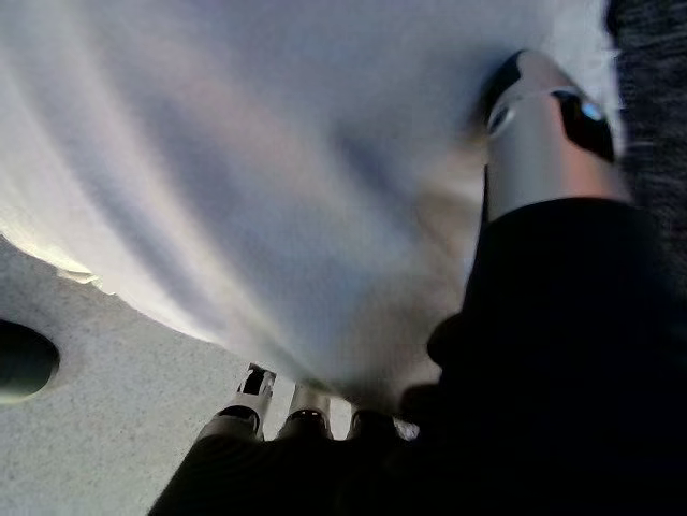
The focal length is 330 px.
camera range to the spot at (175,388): 13.7 in.
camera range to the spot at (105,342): 12.3 in.
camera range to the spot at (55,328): 11.5 in.
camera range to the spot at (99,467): 13.1 in.
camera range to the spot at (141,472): 13.8 in.
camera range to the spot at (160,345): 13.2 in.
